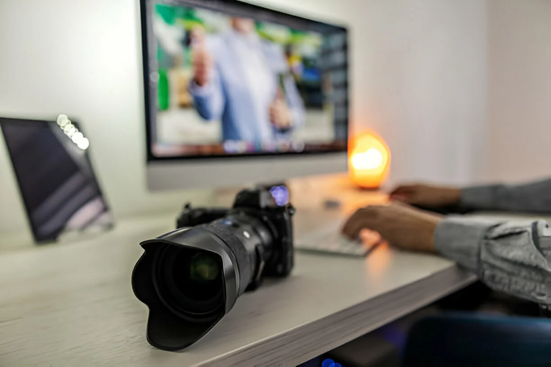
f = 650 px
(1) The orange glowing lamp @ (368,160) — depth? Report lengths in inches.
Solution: Around 66 in.
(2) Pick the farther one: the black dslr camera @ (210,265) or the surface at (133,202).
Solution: The surface at (133,202) is the farther one.
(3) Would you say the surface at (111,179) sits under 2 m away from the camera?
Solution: Yes.
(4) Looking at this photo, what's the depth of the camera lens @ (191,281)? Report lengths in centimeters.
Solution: About 74 cm.
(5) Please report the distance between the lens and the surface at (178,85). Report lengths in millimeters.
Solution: It's about 1115 mm away.
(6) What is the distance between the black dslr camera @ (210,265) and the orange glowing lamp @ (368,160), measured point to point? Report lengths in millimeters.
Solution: Straight line: 1008 mm.
